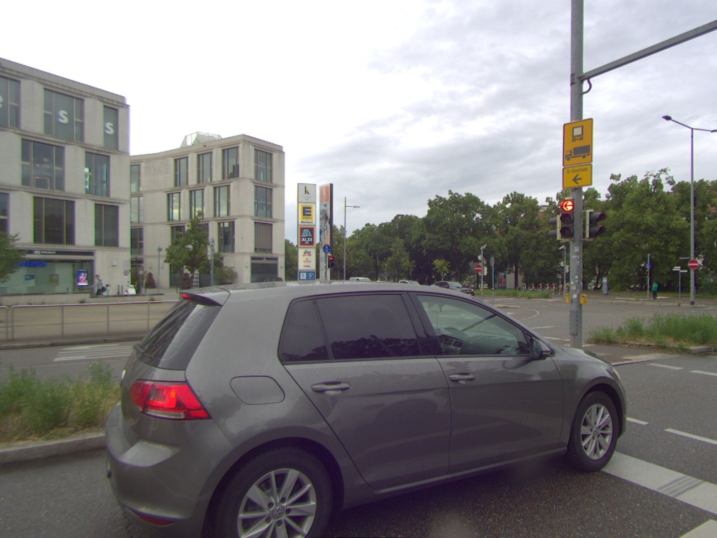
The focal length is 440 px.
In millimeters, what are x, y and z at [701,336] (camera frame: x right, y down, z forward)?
(8052, 1517, 10307)

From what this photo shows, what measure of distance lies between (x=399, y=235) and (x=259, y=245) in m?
24.9

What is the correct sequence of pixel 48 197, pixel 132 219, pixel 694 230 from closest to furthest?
pixel 48 197, pixel 694 230, pixel 132 219

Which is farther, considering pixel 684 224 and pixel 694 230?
pixel 694 230

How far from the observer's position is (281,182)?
2081 inches

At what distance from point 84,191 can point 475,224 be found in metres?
46.0

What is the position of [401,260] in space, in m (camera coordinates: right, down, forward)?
(5.64, -1.01, 57.43)

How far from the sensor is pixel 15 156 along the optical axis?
3192cm

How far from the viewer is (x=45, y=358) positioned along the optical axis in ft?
29.7

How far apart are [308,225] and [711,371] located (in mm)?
34323

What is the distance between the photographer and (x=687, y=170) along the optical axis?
28.8 meters

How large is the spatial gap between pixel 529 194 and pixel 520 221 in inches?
149

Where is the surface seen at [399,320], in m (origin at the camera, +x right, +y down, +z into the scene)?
(0.26, 0.32, 2.86)

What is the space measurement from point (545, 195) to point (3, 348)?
68301mm

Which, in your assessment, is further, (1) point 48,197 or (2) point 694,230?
(2) point 694,230

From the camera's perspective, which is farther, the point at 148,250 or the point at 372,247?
the point at 372,247

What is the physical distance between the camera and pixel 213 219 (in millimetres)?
50520

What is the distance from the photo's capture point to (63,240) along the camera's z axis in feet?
113

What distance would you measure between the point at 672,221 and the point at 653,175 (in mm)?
6254

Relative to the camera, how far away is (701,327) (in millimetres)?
10291

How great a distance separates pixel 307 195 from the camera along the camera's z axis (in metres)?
39.4

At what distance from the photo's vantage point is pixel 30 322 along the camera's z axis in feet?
49.9

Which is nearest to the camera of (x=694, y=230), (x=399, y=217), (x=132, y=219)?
(x=694, y=230)
